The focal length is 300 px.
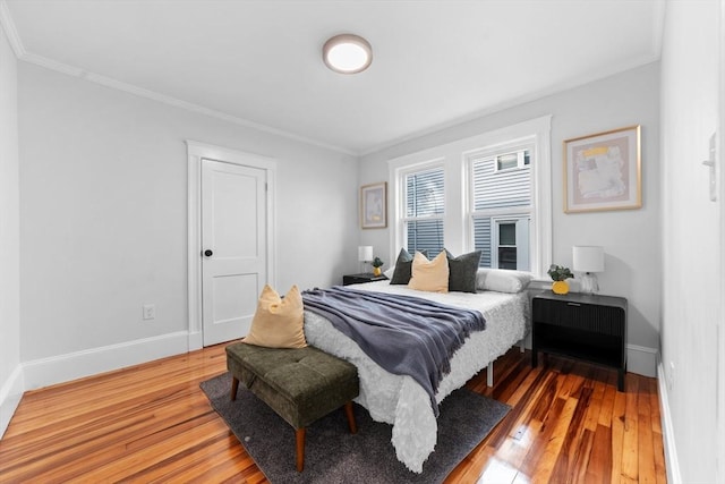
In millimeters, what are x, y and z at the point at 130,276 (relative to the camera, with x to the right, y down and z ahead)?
(-2111, 310, 2754)

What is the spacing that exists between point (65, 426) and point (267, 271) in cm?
211

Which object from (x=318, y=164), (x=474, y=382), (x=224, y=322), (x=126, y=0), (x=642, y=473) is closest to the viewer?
(x=642, y=473)

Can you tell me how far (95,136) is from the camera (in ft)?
8.50

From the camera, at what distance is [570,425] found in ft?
5.82

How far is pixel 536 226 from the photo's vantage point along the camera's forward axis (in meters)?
2.99

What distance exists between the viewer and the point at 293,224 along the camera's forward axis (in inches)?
156

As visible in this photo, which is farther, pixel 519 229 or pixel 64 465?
pixel 519 229

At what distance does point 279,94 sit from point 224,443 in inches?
110

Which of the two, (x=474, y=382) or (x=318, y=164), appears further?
(x=318, y=164)

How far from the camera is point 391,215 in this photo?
427 cm

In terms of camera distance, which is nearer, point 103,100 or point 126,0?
point 126,0

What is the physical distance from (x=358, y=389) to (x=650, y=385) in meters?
2.19

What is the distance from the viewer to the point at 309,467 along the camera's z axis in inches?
57.9

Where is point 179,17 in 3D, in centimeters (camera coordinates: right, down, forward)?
(-115, -141, 190)

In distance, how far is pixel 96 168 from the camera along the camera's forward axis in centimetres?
259

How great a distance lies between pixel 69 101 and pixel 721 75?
371cm

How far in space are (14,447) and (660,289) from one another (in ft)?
14.0

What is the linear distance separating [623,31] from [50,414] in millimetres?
4606

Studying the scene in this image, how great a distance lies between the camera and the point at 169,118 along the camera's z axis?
298 centimetres

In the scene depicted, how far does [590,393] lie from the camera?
212cm

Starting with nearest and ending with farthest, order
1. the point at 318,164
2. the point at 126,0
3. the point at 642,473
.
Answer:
the point at 642,473 → the point at 126,0 → the point at 318,164

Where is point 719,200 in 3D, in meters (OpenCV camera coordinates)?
(0.71, -0.08, 0.60)
